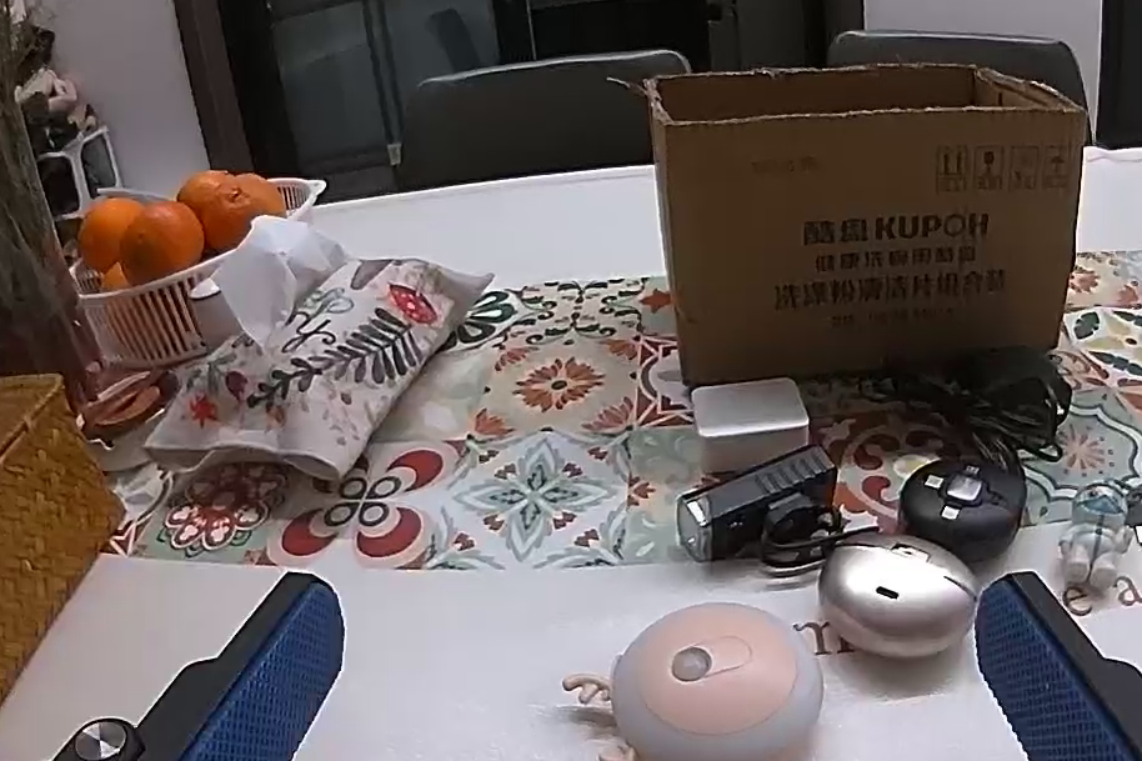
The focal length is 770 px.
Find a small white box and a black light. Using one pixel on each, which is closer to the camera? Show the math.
Small white box: pixel (750, 425), depth ~ 36.2 cm
Black light: pixel (756, 506), depth ~ 31.1 cm
Compare the depths: 31.1 < 36.2
Closer: black light
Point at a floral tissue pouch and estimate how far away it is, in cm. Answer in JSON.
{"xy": [319, 361], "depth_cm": 38.4}
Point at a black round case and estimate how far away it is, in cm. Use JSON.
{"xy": [962, 496], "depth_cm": 29.6}
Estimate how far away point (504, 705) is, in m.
0.262
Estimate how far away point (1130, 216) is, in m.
0.604
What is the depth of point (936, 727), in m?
0.234
